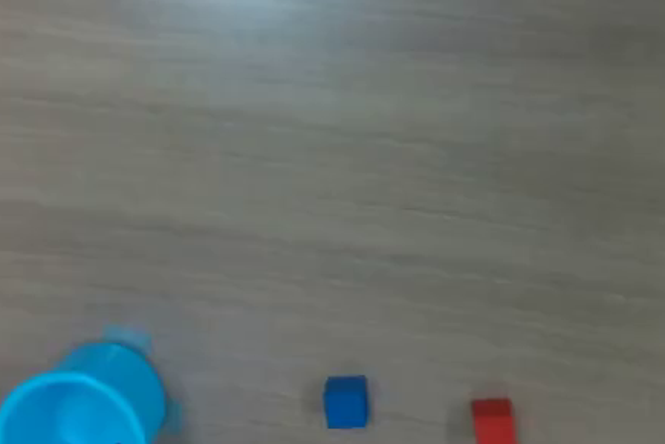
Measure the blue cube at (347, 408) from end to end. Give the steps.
Physical span ≈ 3.3 cm
Edges: (347, 377), (347, 427)
Apparent span = 427 - 377 = 50 px
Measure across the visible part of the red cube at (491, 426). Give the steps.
Physical span ≈ 2.5 cm
Edges: (474, 429), (513, 424)
Apparent span = sqrt((513 - 474)^2 + (429 - 424)^2) = 39 px
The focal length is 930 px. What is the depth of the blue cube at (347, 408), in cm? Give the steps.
Depth = focal length * physical span / apparent span = 930 * 3.3 / 50 = 61.4 cm
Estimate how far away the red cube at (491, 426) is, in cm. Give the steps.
Depth = focal length * physical span / apparent span = 930 * 2.5 / 39 = 59.6 cm
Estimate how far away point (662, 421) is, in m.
0.613
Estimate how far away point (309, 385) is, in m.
0.637
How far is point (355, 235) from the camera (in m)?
0.613
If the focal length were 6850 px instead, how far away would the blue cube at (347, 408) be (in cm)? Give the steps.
Depth = focal length * physical span / apparent span = 6850 * 3.3 / 50 = 452.1 cm
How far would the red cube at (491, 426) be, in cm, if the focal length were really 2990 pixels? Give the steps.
Depth = focal length * physical span / apparent span = 2990 * 2.5 / 39 = 191.7 cm
